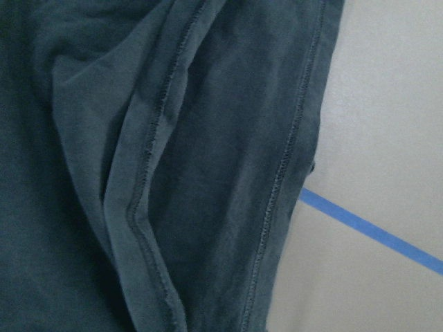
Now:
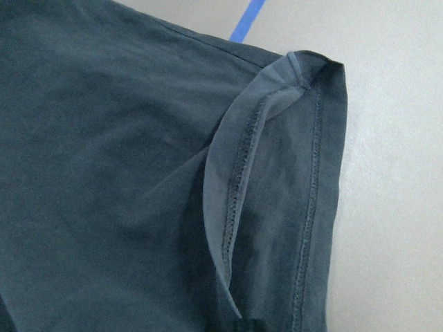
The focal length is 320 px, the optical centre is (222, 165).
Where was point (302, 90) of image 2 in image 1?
out of view
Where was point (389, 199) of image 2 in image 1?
[380, 36]
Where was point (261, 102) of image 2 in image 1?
out of view
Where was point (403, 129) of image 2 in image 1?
out of view
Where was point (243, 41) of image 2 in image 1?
out of view
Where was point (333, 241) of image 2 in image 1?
[334, 60]
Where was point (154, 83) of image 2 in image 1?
out of view
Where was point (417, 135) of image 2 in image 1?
out of view
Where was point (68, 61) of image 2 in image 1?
out of view
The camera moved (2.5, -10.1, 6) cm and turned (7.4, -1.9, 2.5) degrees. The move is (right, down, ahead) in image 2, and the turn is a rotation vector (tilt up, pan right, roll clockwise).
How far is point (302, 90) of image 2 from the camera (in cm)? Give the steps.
Match in image 1: out of view, so can't triangulate
Estimated depth ≈ 22.9 cm
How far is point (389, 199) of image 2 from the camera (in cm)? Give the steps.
Match in image 1: (380, 36)
Lens distortion: small
Without the rotation = (380, 36) rotated by (-7.4, 1.9, -2.5) degrees = (381, 74)
Disparity in y = 74 - 199 = -125 px
Pixels from centre = 74 - 165 = -91 px
Depth = (focal length × move down - pixels from centre × move ahead) / disparity = (320 × (-10.1) - (-91) × 6) / (-125) = (-3232 - (-546)) / (-125) = -2686 / (-125) = 21.5 cm
